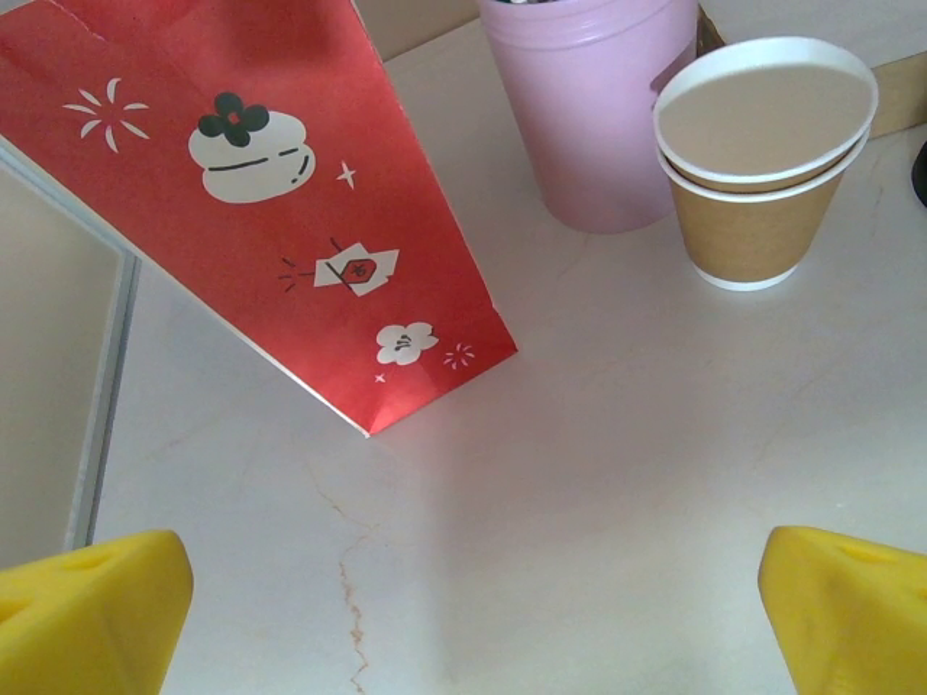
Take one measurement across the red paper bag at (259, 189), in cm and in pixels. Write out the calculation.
Actual size ≈ 10.7 cm
Edge pixels: (135, 250), (405, 118)
Size in the image = √((405 - 135)² + (250 - 118)²) = 301 px
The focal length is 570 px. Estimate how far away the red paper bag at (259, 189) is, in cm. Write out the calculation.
Depth = focal length × actual size / size in the image = 570 × 10.7 / 301 = 20.3 cm
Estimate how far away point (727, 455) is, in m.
0.282
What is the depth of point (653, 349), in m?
0.322
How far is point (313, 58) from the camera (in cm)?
17.7
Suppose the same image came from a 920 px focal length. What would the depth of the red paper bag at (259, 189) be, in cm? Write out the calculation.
Depth = focal length × actual size / size in the image = 920 × 10.7 / 301 = 32.7 cm
